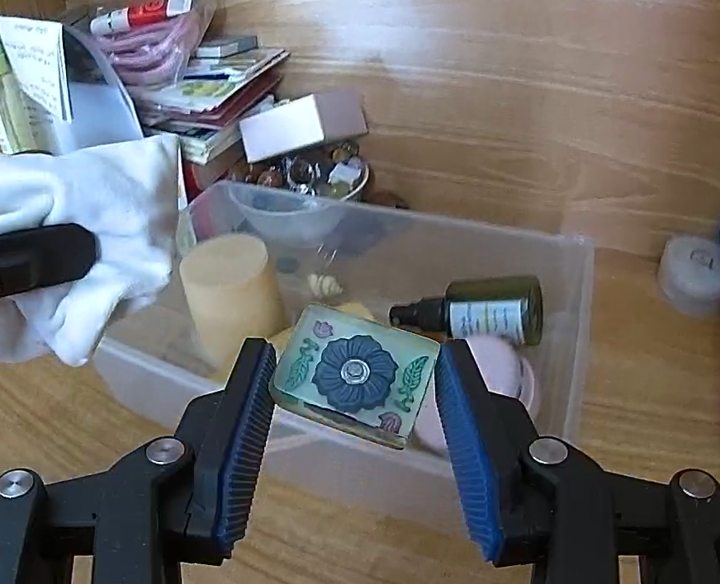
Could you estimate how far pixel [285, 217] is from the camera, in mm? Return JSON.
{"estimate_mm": 350}

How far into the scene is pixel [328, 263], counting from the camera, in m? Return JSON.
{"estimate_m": 0.360}

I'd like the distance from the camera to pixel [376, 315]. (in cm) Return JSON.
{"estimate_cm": 34.5}

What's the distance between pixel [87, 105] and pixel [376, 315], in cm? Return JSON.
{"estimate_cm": 27.5}

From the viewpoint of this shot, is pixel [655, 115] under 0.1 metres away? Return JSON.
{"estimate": false}

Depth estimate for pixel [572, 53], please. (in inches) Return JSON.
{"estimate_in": 11.9}

